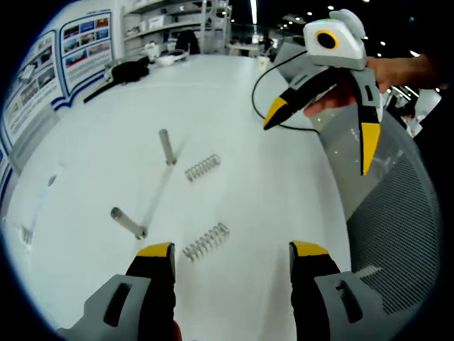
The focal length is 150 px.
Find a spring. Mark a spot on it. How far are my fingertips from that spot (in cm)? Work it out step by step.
Where the fingertips would meet: at (233, 244), depth ≈ 11.6 cm
Spring: at (208, 163), depth ≈ 21.0 cm
Forward = object depth − fingertip depth = 21.0 − 11.6 = 9.4 cm
Right of the fingertips ≈ -3.3 cm
Down from the fingertips ≈ -7.3 cm
Total distance = √(forward² + right² + down²) = √(9.4² + (-3.3)² + (-7.3)²) = 12.4 cm
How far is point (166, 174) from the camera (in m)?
0.201
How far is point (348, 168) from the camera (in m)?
0.223
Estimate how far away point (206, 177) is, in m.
0.203
